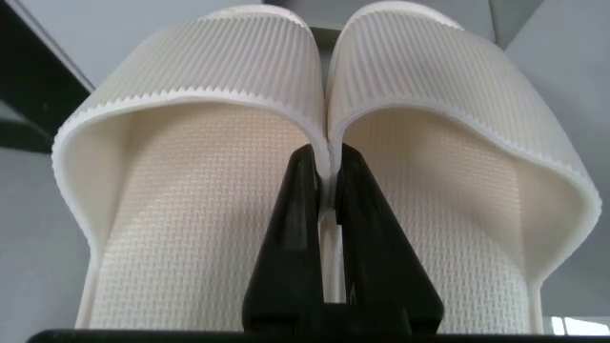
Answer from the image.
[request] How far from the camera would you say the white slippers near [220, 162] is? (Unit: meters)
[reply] 0.177 m
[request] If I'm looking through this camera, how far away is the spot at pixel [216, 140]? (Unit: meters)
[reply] 0.177 m
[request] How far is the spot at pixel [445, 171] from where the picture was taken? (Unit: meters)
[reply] 0.174 m
